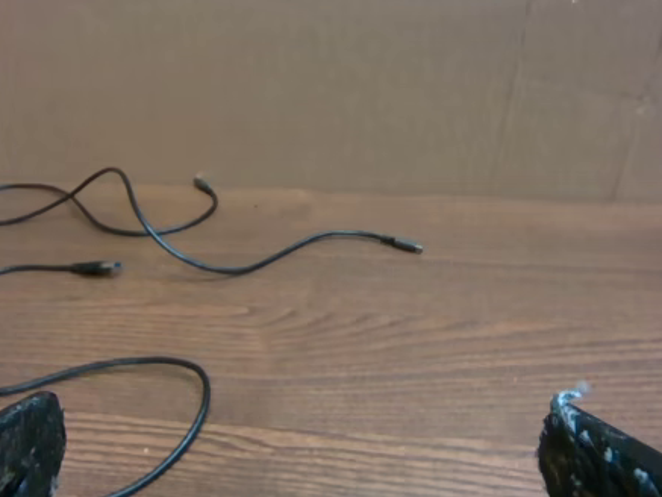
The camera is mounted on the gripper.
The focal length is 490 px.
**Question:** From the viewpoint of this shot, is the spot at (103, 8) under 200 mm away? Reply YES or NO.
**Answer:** NO

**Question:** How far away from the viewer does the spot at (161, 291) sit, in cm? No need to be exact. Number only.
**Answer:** 43

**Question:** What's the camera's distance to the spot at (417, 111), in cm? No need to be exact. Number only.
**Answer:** 58

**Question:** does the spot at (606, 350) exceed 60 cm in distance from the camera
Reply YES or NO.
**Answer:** NO

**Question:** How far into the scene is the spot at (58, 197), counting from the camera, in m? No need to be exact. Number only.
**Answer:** 0.60

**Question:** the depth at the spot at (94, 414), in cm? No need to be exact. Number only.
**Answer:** 31

